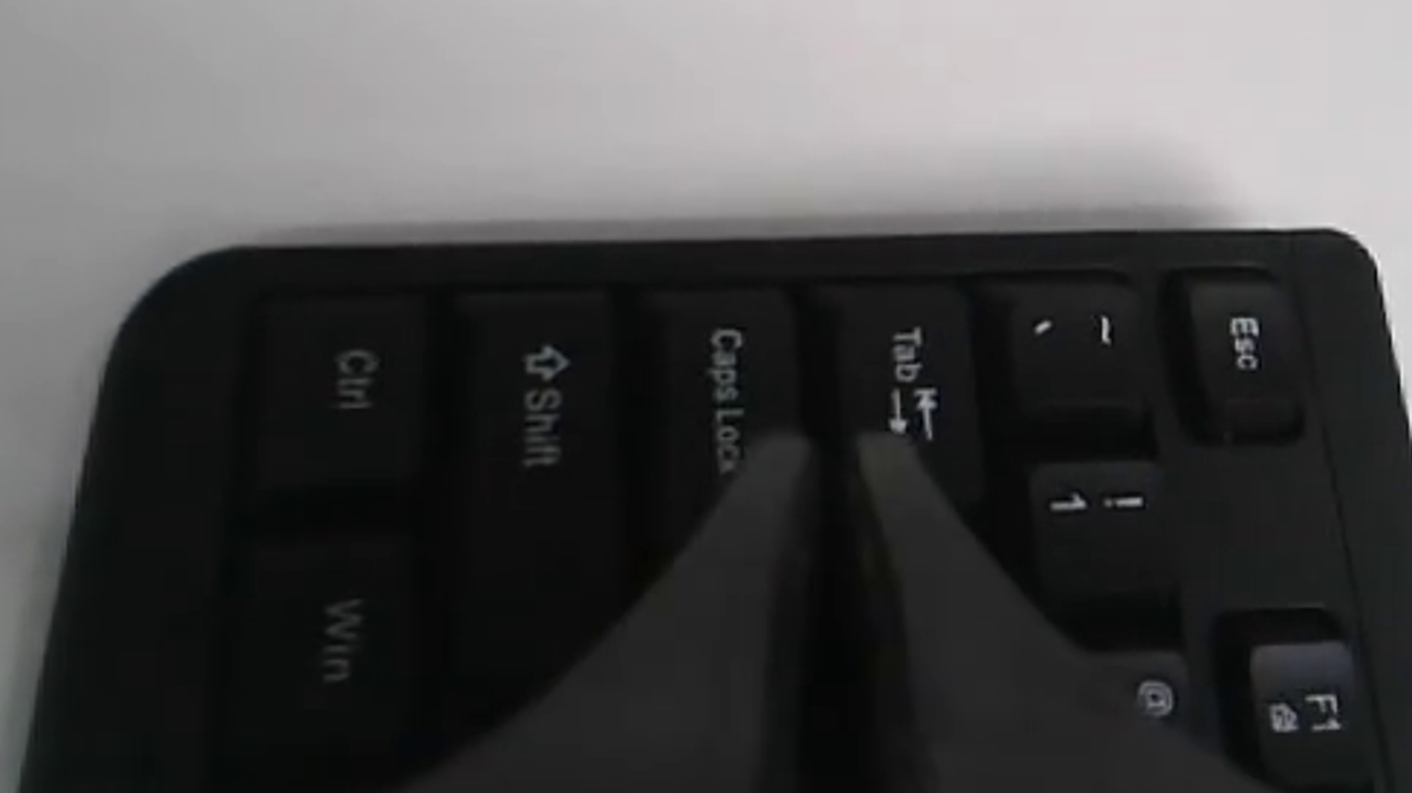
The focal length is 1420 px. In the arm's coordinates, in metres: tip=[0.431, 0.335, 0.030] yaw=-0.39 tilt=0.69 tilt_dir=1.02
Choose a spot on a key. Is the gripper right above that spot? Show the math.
Key: pixel (339, 357)
Spot straight below the gripper: (768, 630)
Gap right in the image ≈ -0.046 m
Gap up in the image ≈ 0.025 m
Image right, in the arm's axes = (cos(yaw), sin(yaw)) = (cos(-0.39), sin(-0.39)) = (0.925, -0.380)
Image up, in the arm's axes = (-sin(yaw), cos(yaw)) = (0.380, 0.925)
Move = gap right × image right + gap up × image up = -0.046 × (0.925, -0.380) + 0.025 × (0.380, 0.925) = (-0.033, 0.041) m
Goal = tip + move = (0.431, 0.335) + (-0.033, 0.041) = (0.398, 0.376) m
Distance to move = √((-0.033)² + 0.041²) = 0.053 m
Lined up (within 0.02 m)? 0.053 ≥ 0.02, so no
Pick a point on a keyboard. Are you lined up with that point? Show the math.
Keyboard: pixel (386, 478)
Spot straight below the gripper: (768, 630)
Gap right in the image ≈ -0.040 m
Gap up in the image ≈ 0.013 m
Image right, in the arm's axes = (cos(yaw), sin(yaw)) = (cos(-0.39), sin(-0.39)) = (0.925, -0.380)
Image up, in the arm's axes = (-sin(yaw), cos(yaw)) = (0.380, 0.925)
Move = gap right × image right + gap up × image up = -0.040 × (0.925, -0.380) + 0.013 × (0.380, 0.925) = (-0.032, 0.027) m
Goal = tip + move = (0.431, 0.335) + (-0.032, 0.027) = (0.399, 0.362) m
Distance to move = √((-0.032)² + 0.027²) = 0.042 m
Lined up (within 0.02 m)? 0.042 ≥ 0.02, so no
